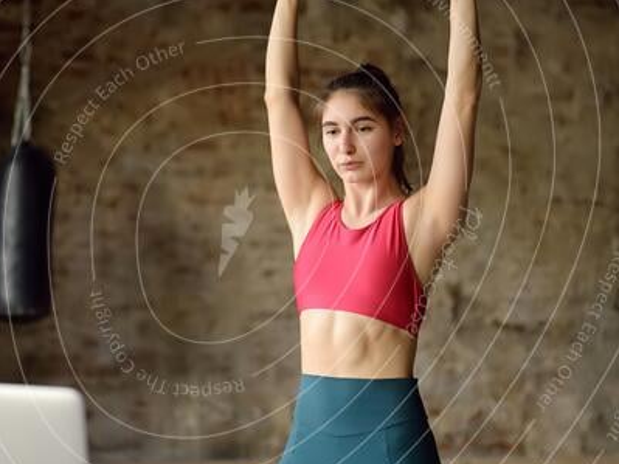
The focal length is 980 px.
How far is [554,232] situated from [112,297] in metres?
2.19

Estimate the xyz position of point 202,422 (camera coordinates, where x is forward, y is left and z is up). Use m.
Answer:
(4.64, 0.51, -0.92)

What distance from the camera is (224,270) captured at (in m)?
4.67

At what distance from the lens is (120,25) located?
15.2 feet

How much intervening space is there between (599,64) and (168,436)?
110 inches

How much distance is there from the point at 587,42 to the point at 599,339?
1462mm

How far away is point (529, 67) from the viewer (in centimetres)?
493

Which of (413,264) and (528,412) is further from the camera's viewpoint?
(528,412)

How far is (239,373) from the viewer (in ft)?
15.3

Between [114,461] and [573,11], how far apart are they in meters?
3.12

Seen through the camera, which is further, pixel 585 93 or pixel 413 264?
pixel 585 93

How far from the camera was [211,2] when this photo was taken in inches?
186

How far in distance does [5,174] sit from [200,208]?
108 cm

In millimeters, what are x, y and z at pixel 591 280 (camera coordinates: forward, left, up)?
(4952, -1389, -241)

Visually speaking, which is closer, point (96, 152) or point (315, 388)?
point (315, 388)

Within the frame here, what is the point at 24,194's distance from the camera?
3.79 metres

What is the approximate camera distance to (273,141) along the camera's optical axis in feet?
5.71

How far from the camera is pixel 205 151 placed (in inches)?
184

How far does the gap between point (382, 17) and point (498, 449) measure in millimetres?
2170

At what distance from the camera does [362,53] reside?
15.7 feet

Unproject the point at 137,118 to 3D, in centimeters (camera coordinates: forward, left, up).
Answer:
(463, 82, 54)
